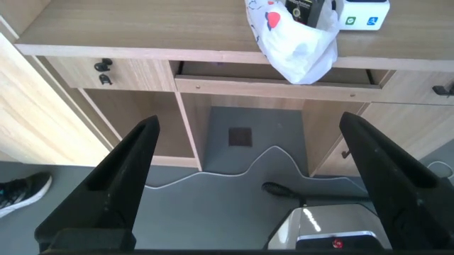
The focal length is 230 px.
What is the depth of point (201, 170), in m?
1.007
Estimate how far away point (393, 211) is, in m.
0.089
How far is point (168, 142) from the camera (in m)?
0.965
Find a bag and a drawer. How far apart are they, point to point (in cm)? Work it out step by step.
Bag: at (299, 47), depth ≈ 35.5 cm
Drawer: at (135, 74), depth ≈ 53.2 cm
Difference in the image plane ≈ 31.8 cm
Depth difference = 53.2 - 35.5 = 17.7 cm
Total distance = √(difference in the image plane² + depth difference²) = √(31.8² + 17.7²) = 36.4 cm
